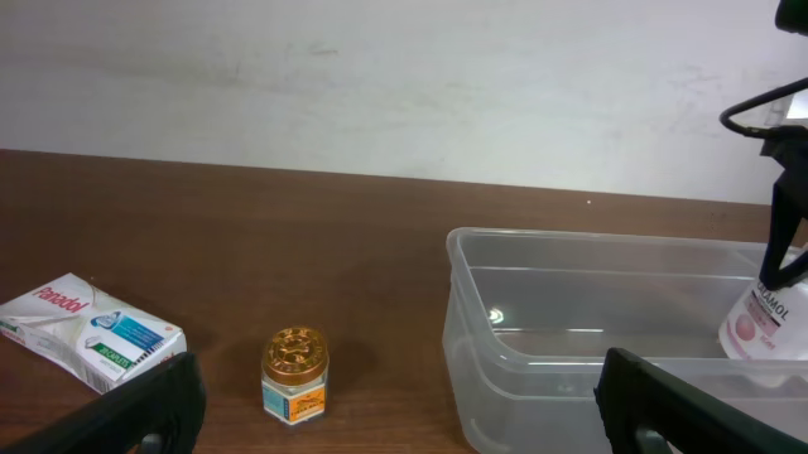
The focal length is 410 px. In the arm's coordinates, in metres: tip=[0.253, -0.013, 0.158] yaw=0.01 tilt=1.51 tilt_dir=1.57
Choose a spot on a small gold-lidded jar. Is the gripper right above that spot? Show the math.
Small gold-lidded jar: pixel (294, 372)
Going straight down, the gripper lands: below the image
Offset right in the image ~ -0.049 m
Offset up in the image ~ 0.099 m
Image right, in the arm's axes = (cos(yaw), sin(yaw)) = (cos(0.01), sin(0.01)) = (1.000, 0.010)
Image up, in the arm's axes = (-sin(yaw), cos(yaw)) = (-0.010, 1.000)
Move = offset right * image right + offset up * image up = -0.049 * (1.000, 0.010) + 0.099 * (-0.010, 1.000) = (-0.050, 0.099) m
Goal = tip + move = (0.253, -0.013) + (-0.050, 0.099) = (0.203, 0.086) m
Length of the move = sqrt((-0.050)**2 + 0.099**2) = 0.111 m
Lined up (within 0.02 m)? 0.111 >= 0.02, so no
